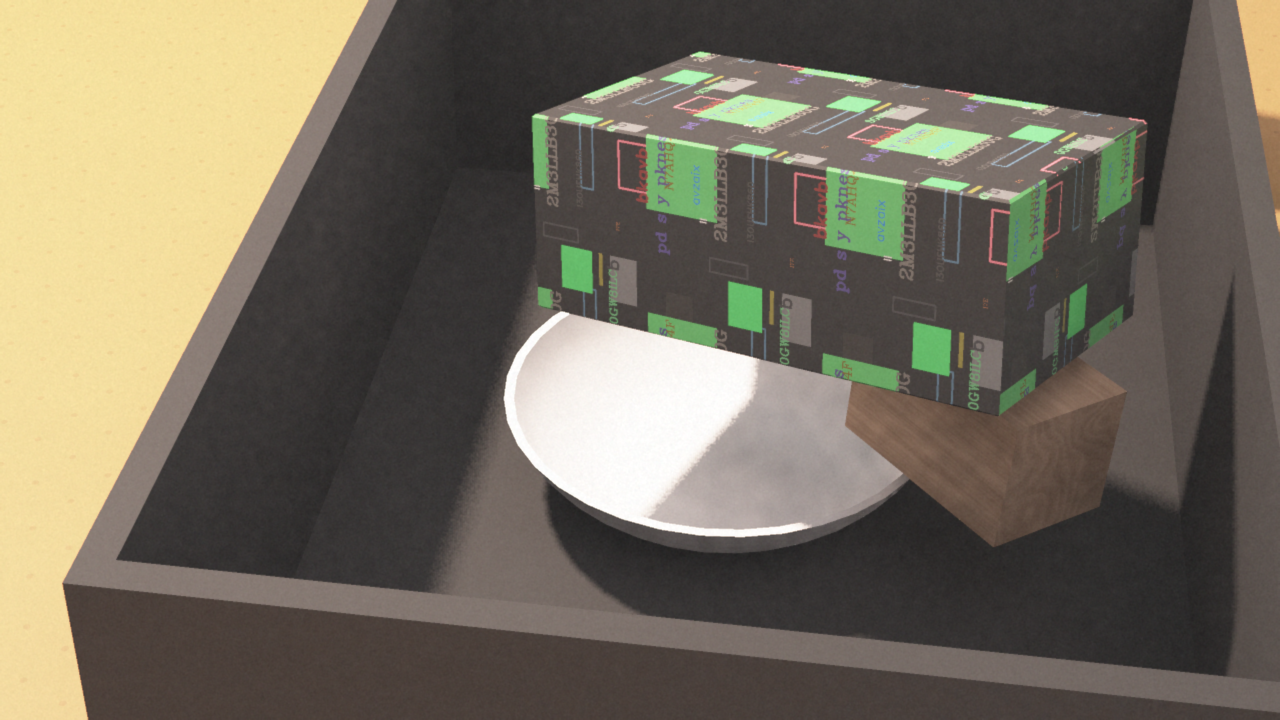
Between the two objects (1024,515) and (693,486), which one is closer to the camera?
(1024,515)

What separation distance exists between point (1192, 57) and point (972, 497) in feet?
0.757

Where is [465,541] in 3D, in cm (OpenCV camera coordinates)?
(-5.6, 5.9, 70.7)

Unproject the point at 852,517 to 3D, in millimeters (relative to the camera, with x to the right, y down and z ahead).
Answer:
(65, 48, 673)

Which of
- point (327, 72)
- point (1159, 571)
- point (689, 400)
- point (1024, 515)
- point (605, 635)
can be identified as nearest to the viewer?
point (605, 635)

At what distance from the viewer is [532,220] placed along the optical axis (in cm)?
86.4

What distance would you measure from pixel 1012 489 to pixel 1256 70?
1.346 feet

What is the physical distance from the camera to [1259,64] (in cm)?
98.3

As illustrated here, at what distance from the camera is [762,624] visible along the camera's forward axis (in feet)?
2.224

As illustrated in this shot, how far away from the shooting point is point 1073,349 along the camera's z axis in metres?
0.636

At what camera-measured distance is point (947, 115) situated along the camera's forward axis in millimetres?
655

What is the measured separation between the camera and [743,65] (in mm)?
714

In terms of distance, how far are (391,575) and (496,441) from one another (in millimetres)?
75

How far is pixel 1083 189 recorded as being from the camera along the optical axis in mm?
617

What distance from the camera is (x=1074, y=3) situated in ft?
2.679

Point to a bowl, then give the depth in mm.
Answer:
(690,439), 746 mm

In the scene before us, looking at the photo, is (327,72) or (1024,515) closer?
(1024,515)

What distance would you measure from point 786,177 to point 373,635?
0.187 m
